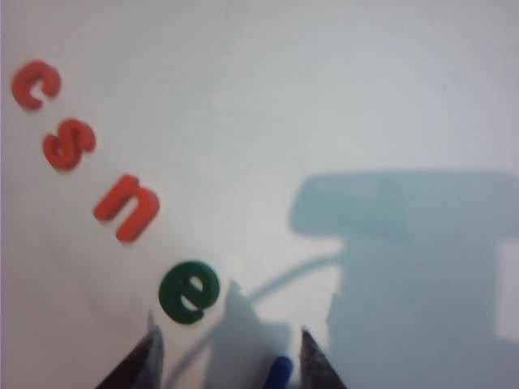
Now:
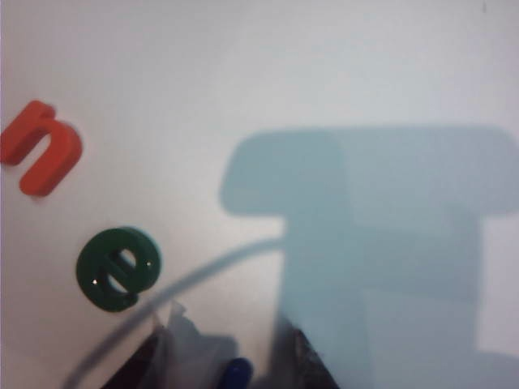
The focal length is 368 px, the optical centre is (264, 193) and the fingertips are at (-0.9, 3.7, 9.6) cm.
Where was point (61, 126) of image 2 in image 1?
[144, 190]
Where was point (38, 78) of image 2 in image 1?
[126, 157]
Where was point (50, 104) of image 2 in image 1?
[135, 175]
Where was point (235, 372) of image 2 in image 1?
[280, 367]
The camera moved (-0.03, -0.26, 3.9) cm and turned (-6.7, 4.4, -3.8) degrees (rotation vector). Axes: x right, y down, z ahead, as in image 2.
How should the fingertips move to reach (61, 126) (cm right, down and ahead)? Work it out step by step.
Same point in image 1: (144, 190)
Lens distortion: small
Corrected for the turn = (144, 190) rotated by (6.7, -4.4, 3.8) degrees = (113, 137)
Parallax in x = 113 - 61 = 52 px
Pixels from centre = 113 - 264 = -151 px
Depth = (focal length * move right - pixels from centre * move ahead) / parallax = (368 * (-0.03) - (-151) * 3.9) / 52 = (-11.04 - (-588.9)) / 52 = 577.86 / 52 = 11.1 cm
Right of the camera = (x - centre x) * depth / focal length = (61 - 264) * 11.1 / 368 = -6.1 cm
Down from the camera = (y - centre y) * depth / focal length = (126 - 193) * 11.1 / 368 = -2.0 cm
From the fingertips = (right, down, depth) - fingertips = (-6.1, -2.0, 11.1) - (-0.9, 3.7, 9.6) = (-5.2, -5.7, 1.5) cm
If I closed now, would that point be between the fingertips? no
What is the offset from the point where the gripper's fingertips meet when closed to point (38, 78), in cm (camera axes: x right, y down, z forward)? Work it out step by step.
Same point in image 1: (126, 157)
Lens distortion: small
Corrected for the turn = (126, 157) rotated by (6.7, -4.4, 3.8) degrees = (94, 100)
Parallax in x = 94 - 38 = 56 px
Pixels from centre = 94 - 264 = -170 px
Depth = (focal length * move right - pixels from centre * move ahead) / parallax = (368 * (-0.03) - (-170) * 3.9) / 56 = (-11.04 - (-663)) / 56 = 651.96 / 56 = 11.6 cm
Right of the camera = (x - centre x) * depth / focal length = (38 - 264) * 11.6 / 368 = -7.1 cm
Down from the camera = (y - centre y) * depth / focal length = (78 - 193) * 11.6 / 368 = -3.6 cm
From the fingertips = (right, down, depth) - fingertips = (-7.1, -3.6, 11.6) - (-0.9, 3.7, 9.6) = (-6.2, -7.3, 2.0) cm
If I closed now, would that point be between the fingertips? no
